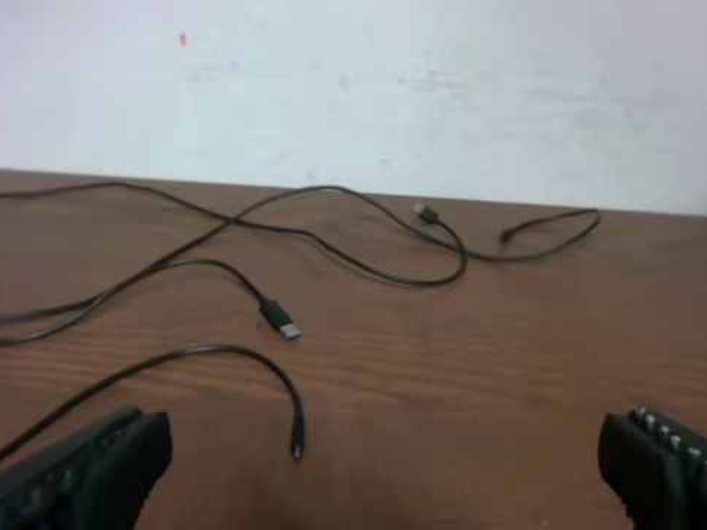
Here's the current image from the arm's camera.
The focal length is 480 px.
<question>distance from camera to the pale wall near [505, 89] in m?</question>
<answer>0.548</answer>
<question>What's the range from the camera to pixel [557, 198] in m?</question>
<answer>0.611</answer>
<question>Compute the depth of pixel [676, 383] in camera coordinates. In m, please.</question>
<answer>0.344</answer>
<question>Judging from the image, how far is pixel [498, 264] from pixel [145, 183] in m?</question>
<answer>0.438</answer>
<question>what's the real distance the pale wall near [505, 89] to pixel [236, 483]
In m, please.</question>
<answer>0.495</answer>
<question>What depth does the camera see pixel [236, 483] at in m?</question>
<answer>0.267</answer>
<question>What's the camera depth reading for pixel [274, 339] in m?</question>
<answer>0.371</answer>
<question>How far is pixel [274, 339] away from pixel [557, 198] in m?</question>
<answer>0.432</answer>
